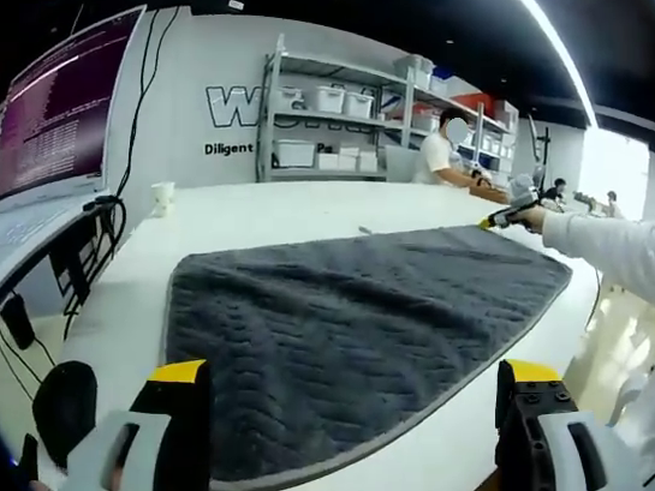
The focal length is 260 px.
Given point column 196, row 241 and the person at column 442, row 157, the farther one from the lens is the person at column 442, row 157.
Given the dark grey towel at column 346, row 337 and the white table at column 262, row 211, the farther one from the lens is the white table.
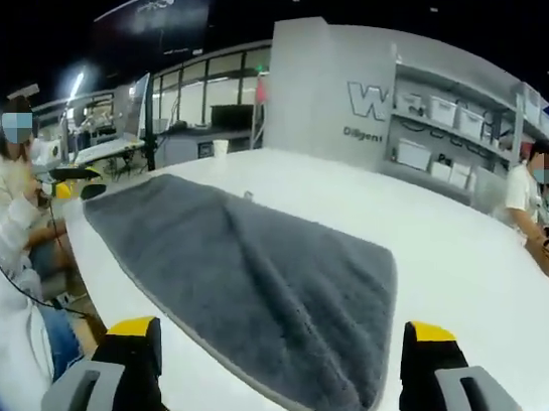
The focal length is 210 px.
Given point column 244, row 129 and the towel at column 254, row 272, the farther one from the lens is point column 244, row 129.
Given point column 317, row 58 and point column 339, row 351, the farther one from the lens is point column 317, row 58.
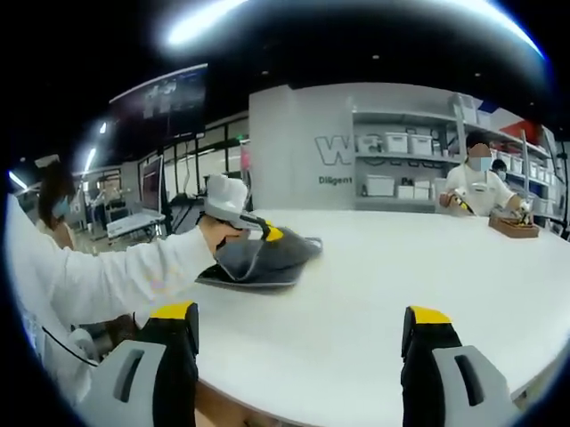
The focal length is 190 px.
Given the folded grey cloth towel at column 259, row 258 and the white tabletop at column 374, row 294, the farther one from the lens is the folded grey cloth towel.
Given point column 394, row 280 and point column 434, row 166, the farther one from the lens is point column 434, row 166.
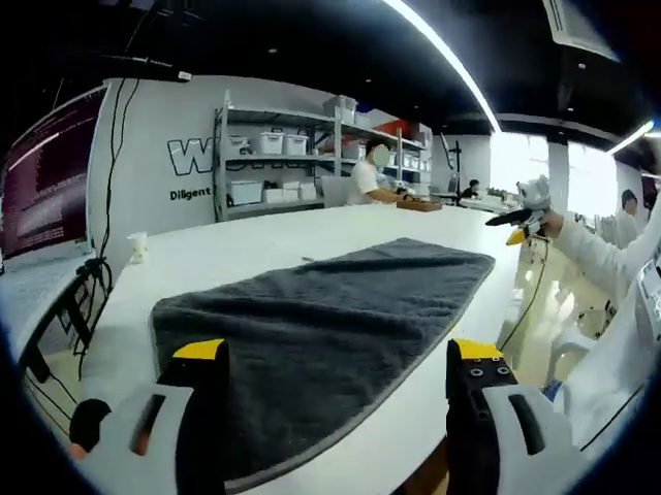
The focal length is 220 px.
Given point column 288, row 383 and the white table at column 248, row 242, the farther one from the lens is the white table at column 248, row 242.
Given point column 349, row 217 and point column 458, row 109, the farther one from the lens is point column 458, row 109.
